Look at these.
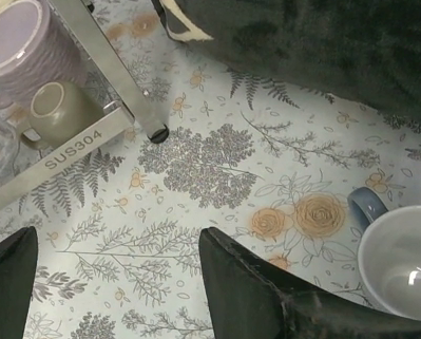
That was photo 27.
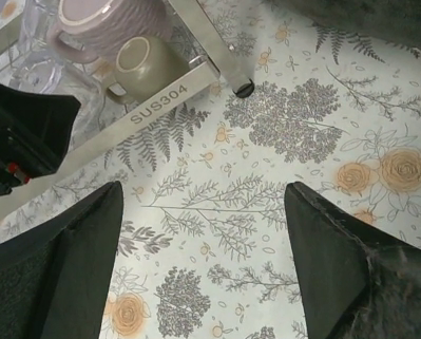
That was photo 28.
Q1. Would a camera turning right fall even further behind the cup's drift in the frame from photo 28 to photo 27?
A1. yes

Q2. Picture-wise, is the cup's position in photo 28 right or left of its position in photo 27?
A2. right

